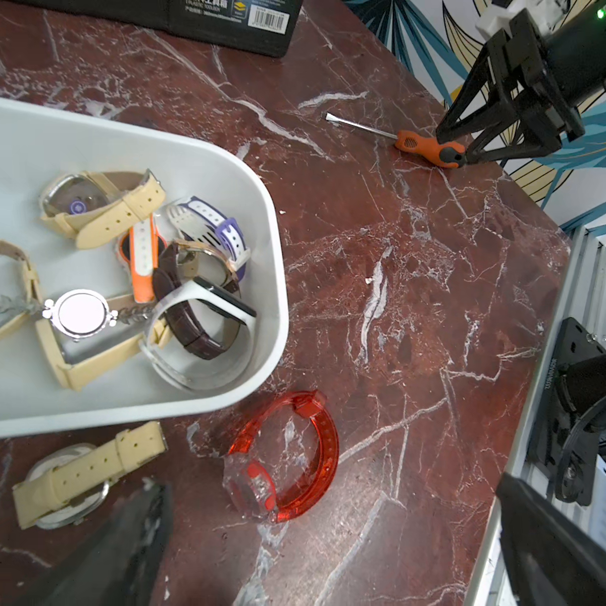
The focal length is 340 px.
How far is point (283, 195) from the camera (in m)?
0.32
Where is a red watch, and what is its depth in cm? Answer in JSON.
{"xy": [249, 485], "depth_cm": 18.6}
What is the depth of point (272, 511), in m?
0.20
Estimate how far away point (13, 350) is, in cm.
19.1
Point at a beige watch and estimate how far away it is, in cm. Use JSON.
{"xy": [128, 203], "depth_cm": 19.8}
